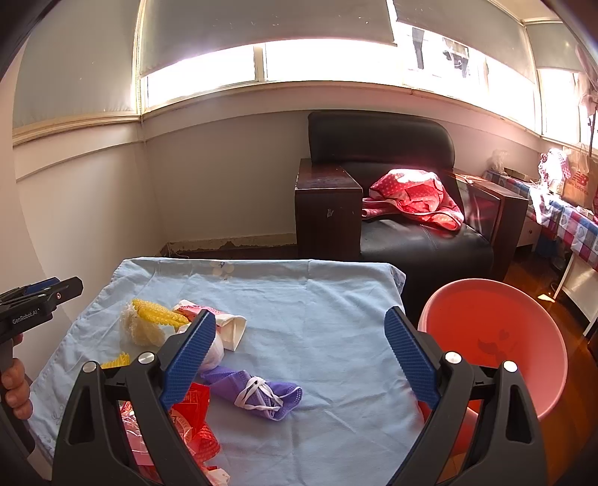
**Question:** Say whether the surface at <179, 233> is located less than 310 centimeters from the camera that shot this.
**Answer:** Yes

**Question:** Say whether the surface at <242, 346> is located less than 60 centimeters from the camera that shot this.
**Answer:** Yes

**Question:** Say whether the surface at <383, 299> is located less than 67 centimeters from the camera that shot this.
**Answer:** Yes

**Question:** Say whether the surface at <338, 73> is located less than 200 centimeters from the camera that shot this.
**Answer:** Yes

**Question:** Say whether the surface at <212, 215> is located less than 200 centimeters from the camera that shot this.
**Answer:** Yes

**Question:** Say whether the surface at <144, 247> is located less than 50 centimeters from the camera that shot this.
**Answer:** No

